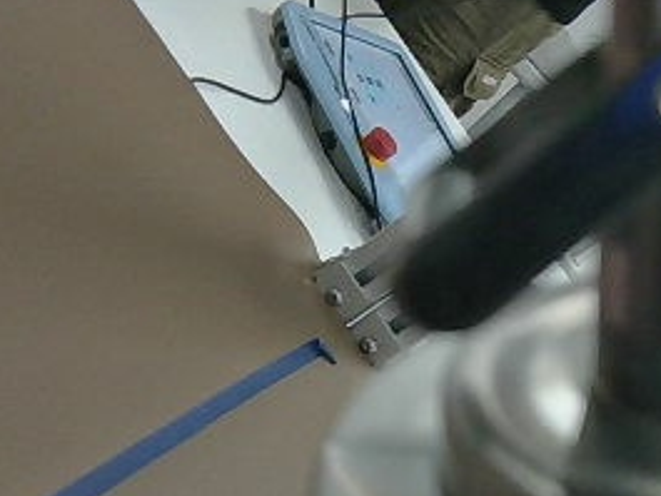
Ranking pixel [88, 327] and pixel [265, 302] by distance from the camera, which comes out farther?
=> Pixel [265, 302] is deeper.
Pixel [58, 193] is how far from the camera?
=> Approximately 538 mm.
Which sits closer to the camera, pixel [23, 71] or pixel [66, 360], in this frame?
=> The closer one is pixel [66, 360].
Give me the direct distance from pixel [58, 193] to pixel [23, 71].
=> 72 mm or so.
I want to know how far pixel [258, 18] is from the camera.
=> About 1084 mm from the camera.
